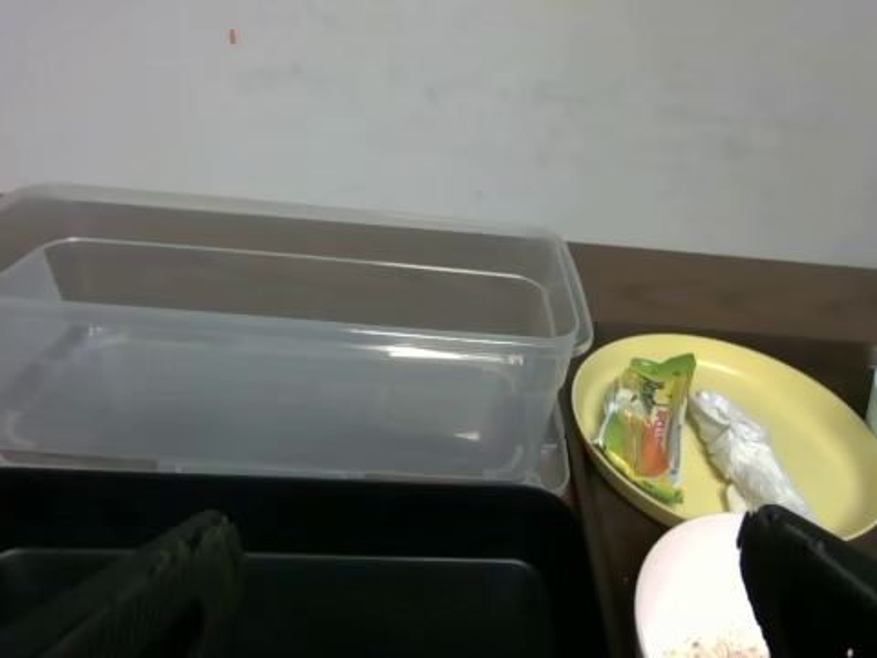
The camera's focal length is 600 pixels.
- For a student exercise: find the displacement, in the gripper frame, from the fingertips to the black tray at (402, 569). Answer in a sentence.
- The arm brings its fingertips to the black tray at (402, 569) by translating the gripper 0.038 m left, 0.147 m down and 0.126 m forward.
